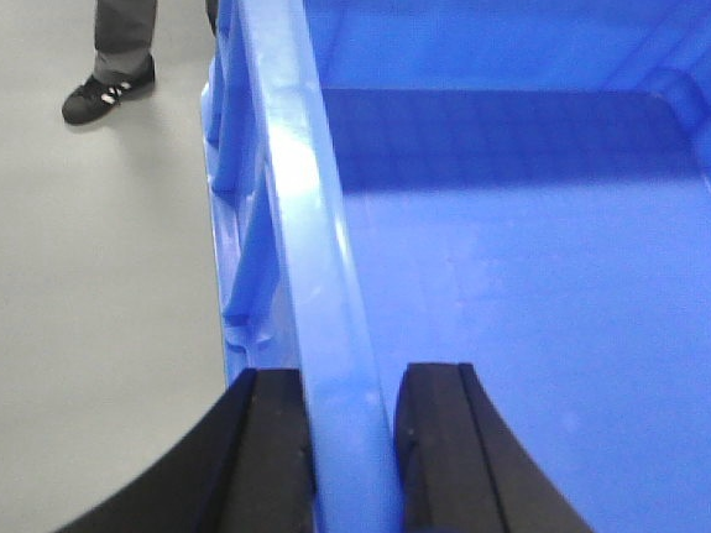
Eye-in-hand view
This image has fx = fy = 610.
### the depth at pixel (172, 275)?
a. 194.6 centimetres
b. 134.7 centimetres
b

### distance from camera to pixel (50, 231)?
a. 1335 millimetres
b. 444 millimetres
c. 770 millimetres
a

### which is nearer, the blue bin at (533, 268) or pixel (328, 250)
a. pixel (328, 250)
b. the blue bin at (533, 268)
a

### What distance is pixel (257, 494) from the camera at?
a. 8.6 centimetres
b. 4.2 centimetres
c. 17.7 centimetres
a

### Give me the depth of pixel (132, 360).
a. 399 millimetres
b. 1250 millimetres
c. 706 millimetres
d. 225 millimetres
b

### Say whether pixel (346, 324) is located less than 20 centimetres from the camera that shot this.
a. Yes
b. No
a

